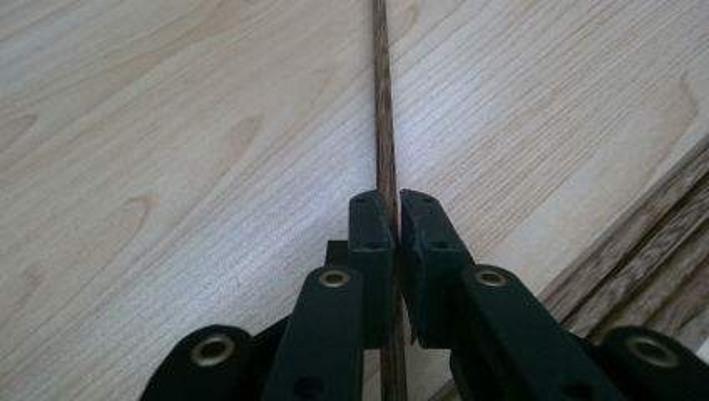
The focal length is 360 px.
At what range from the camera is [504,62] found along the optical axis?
0.472 feet

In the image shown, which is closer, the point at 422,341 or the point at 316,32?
the point at 422,341

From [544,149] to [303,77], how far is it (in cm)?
9.5

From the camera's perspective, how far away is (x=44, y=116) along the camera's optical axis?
14.4 cm

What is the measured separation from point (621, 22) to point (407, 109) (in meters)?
0.099

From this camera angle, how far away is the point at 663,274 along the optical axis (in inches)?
4.21

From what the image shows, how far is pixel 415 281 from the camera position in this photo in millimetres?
83

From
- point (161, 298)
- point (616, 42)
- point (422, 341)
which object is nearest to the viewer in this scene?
point (422, 341)

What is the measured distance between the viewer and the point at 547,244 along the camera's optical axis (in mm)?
117

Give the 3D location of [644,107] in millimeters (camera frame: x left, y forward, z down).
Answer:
(-109, 134, -34)

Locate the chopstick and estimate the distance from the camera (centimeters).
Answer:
[382, 126], 13.6 centimeters

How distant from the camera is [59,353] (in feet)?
0.366

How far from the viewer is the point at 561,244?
0.384 ft

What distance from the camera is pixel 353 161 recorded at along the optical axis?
13.1 centimetres

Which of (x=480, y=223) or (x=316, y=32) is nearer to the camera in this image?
(x=480, y=223)

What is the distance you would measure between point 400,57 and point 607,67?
8.1 centimetres

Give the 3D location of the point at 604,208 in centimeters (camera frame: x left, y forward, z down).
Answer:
(-8.4, 12.1, 0.3)

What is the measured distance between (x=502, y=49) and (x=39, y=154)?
0.611 feet
